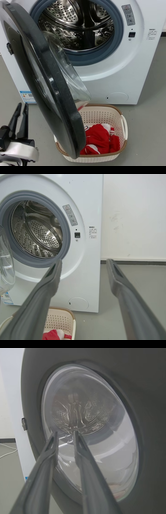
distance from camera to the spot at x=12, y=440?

approx. 109.7 cm

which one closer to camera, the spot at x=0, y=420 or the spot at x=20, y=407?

the spot at x=20, y=407

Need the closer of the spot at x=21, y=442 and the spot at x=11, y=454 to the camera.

the spot at x=21, y=442

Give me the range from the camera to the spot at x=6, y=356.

approx. 32.5 cm

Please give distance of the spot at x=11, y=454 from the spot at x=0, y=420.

approx. 35.1 cm

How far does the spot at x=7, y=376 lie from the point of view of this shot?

approx. 35.1 cm

